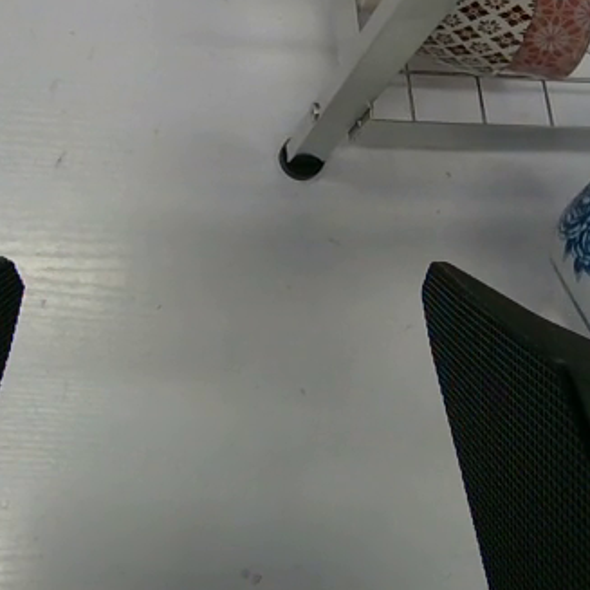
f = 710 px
How far is the red patterned bowl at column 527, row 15 from where the fingertips are?
=> 0.191 m
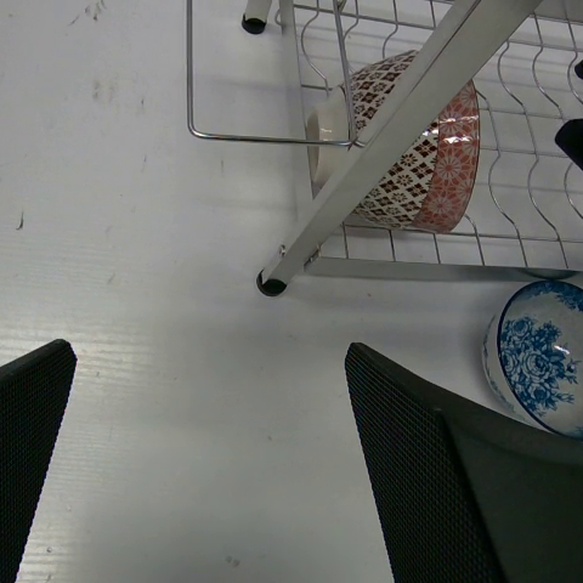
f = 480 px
How far is the blue-white bowl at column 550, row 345 from where the fingertips are?
=> 0.360 m
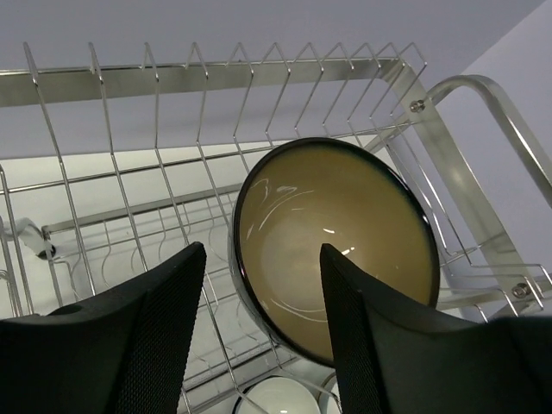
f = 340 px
How far is the white bowl at column 279, row 394 from where the fingertips are?
=> 0.398 m
